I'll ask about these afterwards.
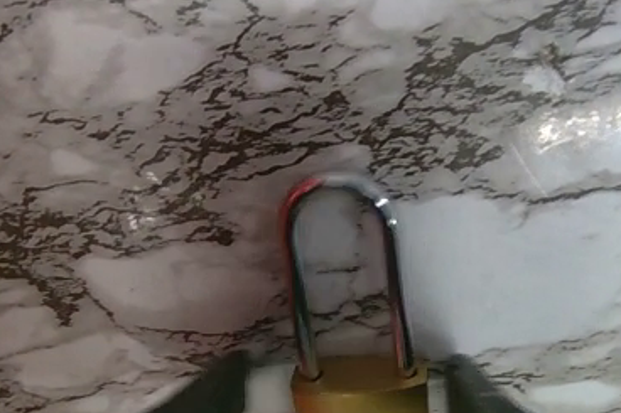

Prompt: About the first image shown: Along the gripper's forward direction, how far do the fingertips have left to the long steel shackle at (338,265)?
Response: It's 0.4 in.

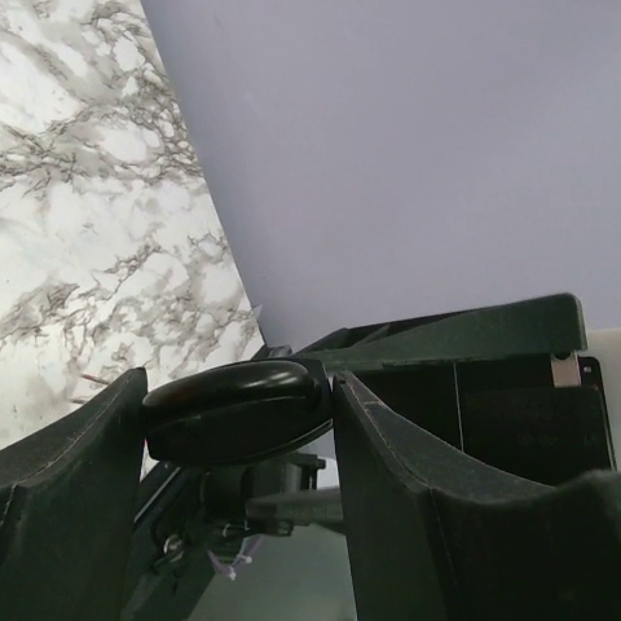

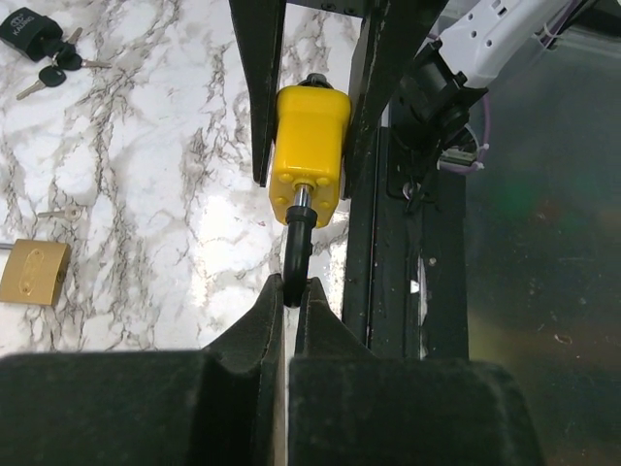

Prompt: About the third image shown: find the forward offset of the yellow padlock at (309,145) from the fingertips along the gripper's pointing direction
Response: 0.9 in along the approach axis.

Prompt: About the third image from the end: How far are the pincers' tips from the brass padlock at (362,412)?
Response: Distance is 0.5 in.

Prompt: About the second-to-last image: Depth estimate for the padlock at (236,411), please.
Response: Roughly 5.1 in.

